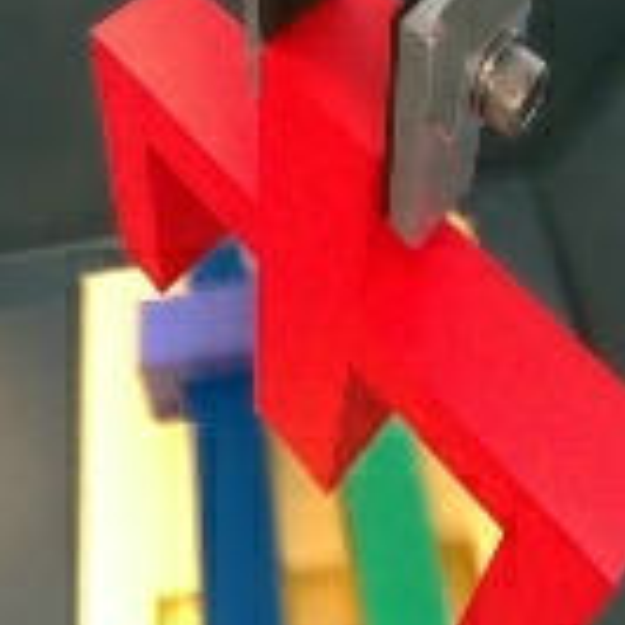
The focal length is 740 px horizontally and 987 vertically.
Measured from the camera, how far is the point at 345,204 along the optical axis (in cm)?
14.4

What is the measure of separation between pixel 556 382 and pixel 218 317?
24.3 cm

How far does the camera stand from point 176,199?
0.216 metres

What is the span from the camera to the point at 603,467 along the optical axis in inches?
5.57

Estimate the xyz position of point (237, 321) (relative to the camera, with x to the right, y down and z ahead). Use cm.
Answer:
(-3.8, 0.3, 37.1)

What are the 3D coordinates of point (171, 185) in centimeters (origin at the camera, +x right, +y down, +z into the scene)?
(-4.1, -2.8, 21.2)

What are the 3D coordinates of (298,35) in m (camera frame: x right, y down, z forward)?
(-0.003, -0.041, 0.144)

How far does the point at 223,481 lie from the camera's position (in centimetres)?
35.3

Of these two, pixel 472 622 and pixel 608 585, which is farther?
pixel 472 622

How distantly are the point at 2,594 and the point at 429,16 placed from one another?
0.387m

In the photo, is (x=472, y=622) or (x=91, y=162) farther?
(x=91, y=162)

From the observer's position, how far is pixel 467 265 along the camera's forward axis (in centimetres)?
16.1

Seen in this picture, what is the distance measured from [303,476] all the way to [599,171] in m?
0.260

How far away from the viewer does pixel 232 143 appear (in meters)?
0.176

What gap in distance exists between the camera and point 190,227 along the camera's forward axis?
0.751ft

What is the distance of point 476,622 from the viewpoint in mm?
177

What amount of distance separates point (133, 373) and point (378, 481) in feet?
0.482

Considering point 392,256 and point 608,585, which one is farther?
point 392,256

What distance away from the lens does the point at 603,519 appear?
5.37 inches

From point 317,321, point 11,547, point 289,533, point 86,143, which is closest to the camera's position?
point 317,321

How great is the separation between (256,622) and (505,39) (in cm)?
25.6

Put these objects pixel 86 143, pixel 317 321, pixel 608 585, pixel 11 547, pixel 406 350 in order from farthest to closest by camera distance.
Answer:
pixel 86 143 → pixel 11 547 → pixel 317 321 → pixel 406 350 → pixel 608 585

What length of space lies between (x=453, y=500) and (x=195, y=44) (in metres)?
0.245
